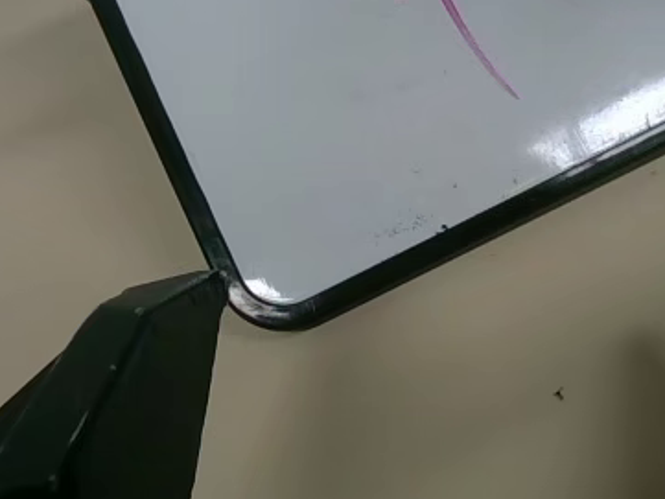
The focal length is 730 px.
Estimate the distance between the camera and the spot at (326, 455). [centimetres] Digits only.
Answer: 12.5
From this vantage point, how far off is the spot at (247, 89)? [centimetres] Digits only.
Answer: 14.6
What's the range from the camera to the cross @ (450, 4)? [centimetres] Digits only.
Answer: 14.4
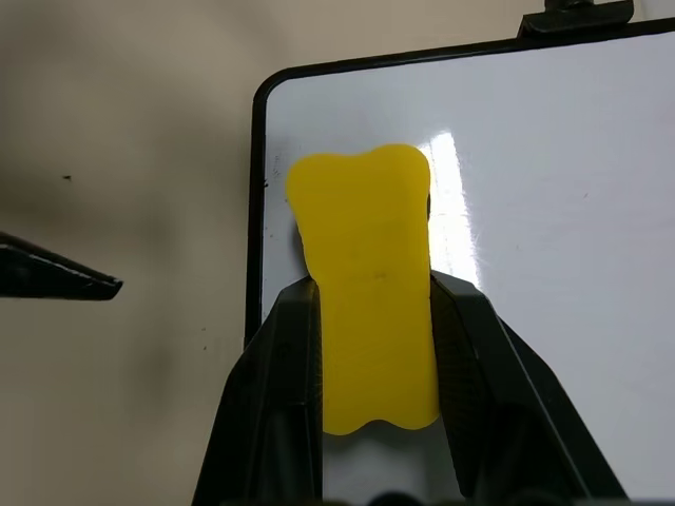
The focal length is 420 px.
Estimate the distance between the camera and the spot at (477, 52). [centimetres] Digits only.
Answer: 13.4
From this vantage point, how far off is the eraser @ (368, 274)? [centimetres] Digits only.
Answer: 9.3
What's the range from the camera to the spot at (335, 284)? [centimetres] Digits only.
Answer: 9.4
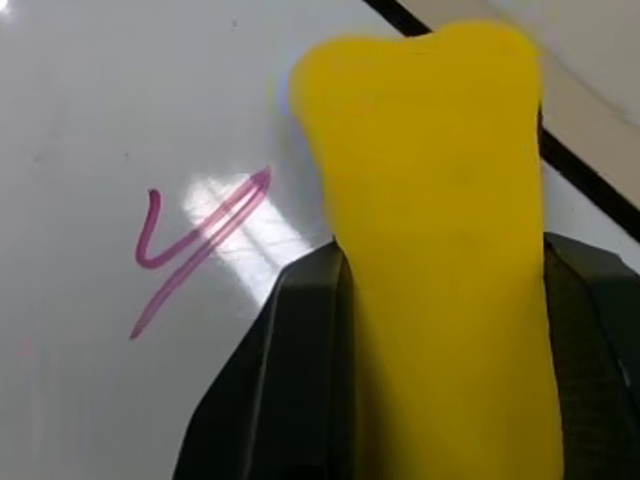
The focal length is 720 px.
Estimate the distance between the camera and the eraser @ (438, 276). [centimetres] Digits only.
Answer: 9.3
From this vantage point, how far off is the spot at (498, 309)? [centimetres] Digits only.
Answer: 9.1
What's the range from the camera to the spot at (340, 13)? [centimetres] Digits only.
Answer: 14.4
